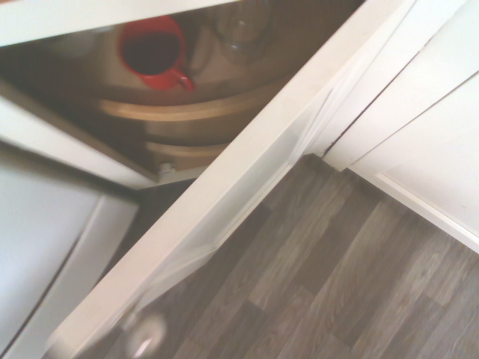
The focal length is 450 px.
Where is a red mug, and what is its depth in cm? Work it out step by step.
Position in the image: (152, 48)
Edge pixels: (124, 64), (185, 51)
Apparent size = sqrt((185 - 124)^2 + (64 - 51)^2) = 62 px
Real size: about 8.6 cm
Distance from the camera = focal length * real size / apparent size = 450 * 8.6 / 62 = 62.4 cm
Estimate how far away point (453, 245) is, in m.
1.062
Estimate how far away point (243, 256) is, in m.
1.067
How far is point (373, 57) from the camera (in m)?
0.512
